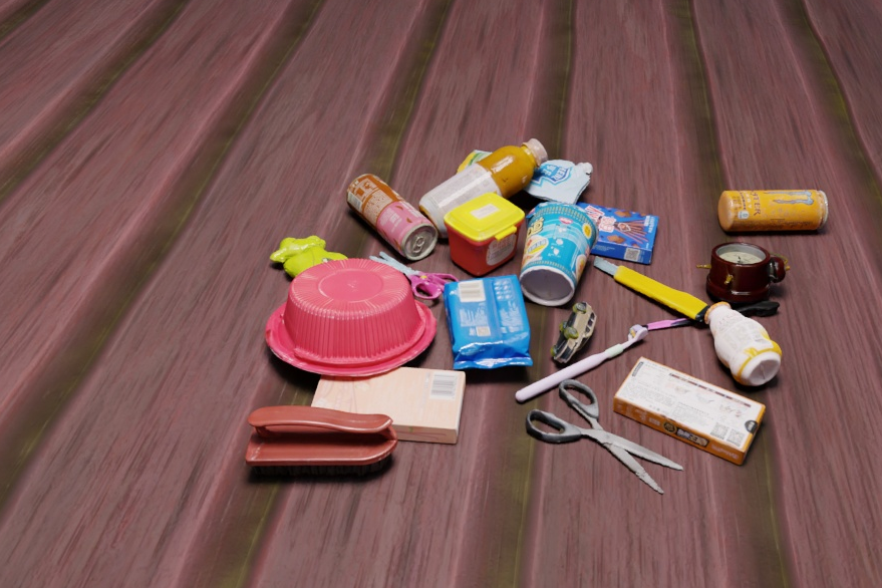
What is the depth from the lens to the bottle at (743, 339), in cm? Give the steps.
Edges: (713, 305), (770, 380)
Real span across the line of sight ≈ 11.2 cm
Apparent span = √((770 - 713)² + (380 - 305)²) = 94 px
Focal length ≈ 920 px
Depth = focal length × real span / apparent span = 920 × 11.2 / 94 = 109.6 cm
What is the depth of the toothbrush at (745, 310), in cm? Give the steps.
Edges: (649, 323), (779, 307)
Real span across the line of sight ≈ 16.4 cm
Apparent span = √((779 - 649)² + (323 - 307)²) = 131 px
Depth = focal length × real span / apparent span = 920 × 16.4 / 131 = 115.2 cm
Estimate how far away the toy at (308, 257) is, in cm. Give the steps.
Edges: (270, 256), (346, 258)
Real span across the line of sight ≈ 9.7 cm
Apparent span = √((346 - 270)² + (258 - 256)²) = 76 px
Depth = focal length × real span / apparent span = 920 × 9.7 / 76 = 117.4 cm
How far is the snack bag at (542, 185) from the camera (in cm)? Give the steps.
Edges: (458, 169), (589, 183)
Real span across the line of sight ≈ 19.2 cm
Apparent span = √((589 - 458)² + (183 - 169)²) = 132 px
Depth = focal length × real span / apparent span = 920 × 19.2 / 132 = 133.8 cm
